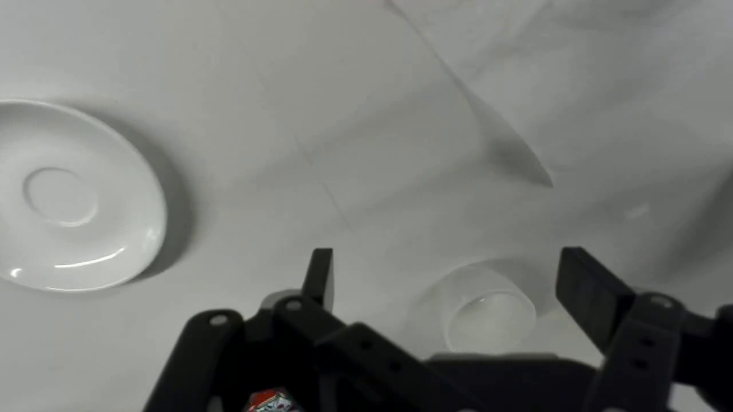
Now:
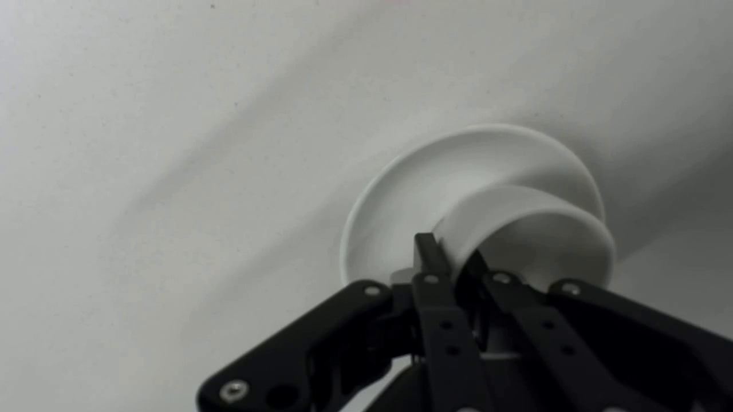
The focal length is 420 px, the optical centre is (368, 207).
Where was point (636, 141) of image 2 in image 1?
[207, 135]
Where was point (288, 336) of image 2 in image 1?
on the gripper
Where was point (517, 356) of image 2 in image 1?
on the gripper
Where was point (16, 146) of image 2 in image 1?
out of view
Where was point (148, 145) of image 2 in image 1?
out of view
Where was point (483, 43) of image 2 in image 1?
[47, 32]
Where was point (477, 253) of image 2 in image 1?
on the gripper
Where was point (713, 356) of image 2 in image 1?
on the gripper
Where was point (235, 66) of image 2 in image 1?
out of view
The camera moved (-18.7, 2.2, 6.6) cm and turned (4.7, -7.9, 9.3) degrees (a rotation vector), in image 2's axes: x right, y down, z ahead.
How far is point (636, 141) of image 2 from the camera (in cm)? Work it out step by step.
In image 1: (207, 135)
Lens distortion: small
With the camera's turn undone = (207, 135) rotated by (-4.7, 7.9, -9.3) degrees = (265, 193)
Parallax in x = 265 - 636 = -371 px
Pixels from centre = 265 - 368 = -103 px
Depth = (focal length * move right - pixels from centre * move ahead) / parallax = (420 * (-18.7) - (-103) * 6.6) / (-371) = (-7854 - (-679.8)) / (-371) = -7174.2 / (-371) = 19.3 cm
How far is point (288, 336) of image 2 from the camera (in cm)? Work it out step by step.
In image 1: it moves with the camera, so can't triangulate
Estimated depth: about 10.1 cm
